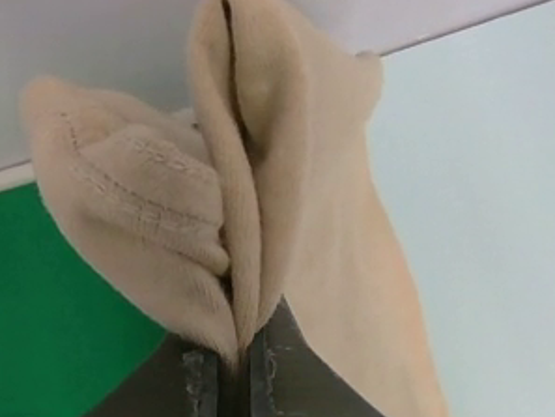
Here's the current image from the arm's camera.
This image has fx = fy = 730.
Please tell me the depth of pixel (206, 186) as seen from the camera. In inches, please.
4.3 in
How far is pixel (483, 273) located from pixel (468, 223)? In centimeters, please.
2.6 cm
